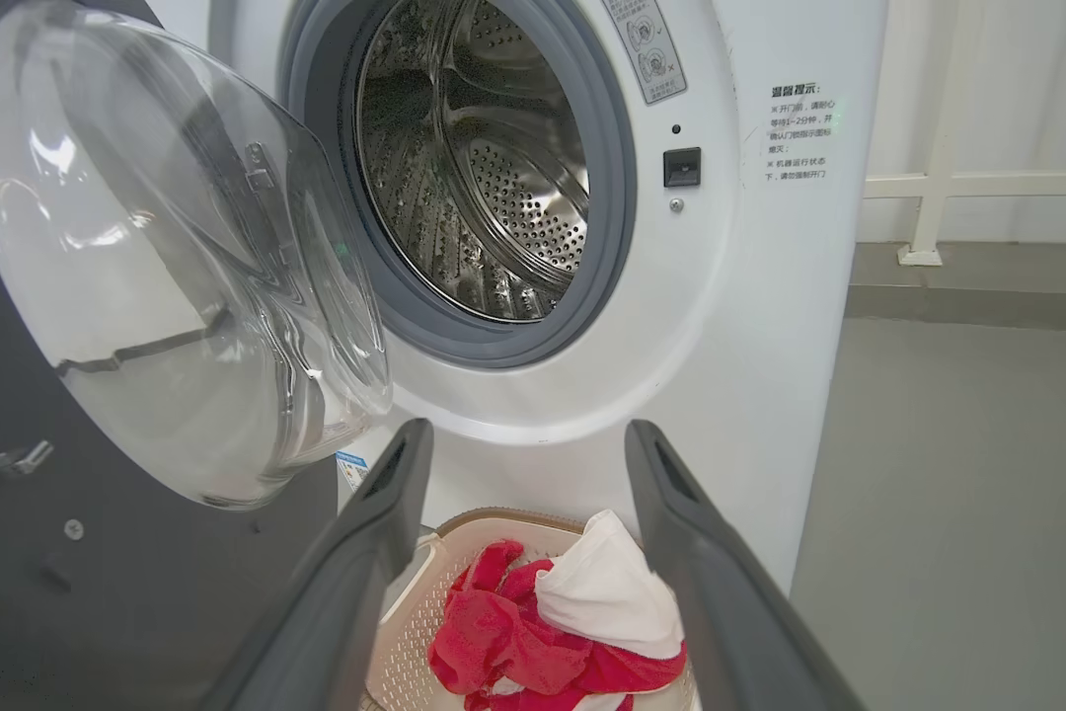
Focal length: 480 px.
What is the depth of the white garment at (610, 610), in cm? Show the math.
True span ≈ 11.7 cm
Endpoints: (567, 551), (643, 655)
Span in the image = √((643 − 567)² + (655 − 551)²) = 129 px
Depth = focal length × true span / span in the image = 480 × 11.7 / 129 = 43.5 cm
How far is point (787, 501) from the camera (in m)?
0.386
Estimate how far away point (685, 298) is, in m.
0.352
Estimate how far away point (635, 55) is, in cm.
28.5
